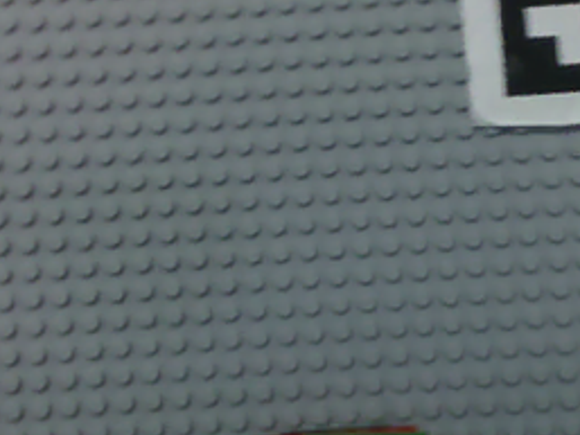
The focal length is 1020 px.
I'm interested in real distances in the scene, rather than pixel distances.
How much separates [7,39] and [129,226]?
63 millimetres

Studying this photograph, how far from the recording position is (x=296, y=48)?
29.2cm

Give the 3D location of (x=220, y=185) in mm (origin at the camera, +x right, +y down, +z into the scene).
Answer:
(-20, -9, 295)

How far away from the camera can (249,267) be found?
0.969ft

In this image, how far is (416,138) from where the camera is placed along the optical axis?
29.0 cm

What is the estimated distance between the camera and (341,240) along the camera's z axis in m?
0.293

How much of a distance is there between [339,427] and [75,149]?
10.9 centimetres

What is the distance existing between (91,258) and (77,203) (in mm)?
16

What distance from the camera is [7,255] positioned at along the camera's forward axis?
30.1 centimetres

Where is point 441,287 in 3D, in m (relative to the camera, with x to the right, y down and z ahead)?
(0.043, 0.020, 0.290)

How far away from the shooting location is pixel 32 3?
0.980ft

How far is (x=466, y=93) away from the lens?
0.949 ft

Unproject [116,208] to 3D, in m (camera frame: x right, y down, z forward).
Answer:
(-0.049, -0.003, 0.296)

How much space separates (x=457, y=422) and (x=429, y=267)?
0.045 m

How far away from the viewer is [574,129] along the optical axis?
0.286 m

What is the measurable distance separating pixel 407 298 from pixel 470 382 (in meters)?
0.030

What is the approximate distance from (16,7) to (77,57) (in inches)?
0.89

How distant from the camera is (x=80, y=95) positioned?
298mm
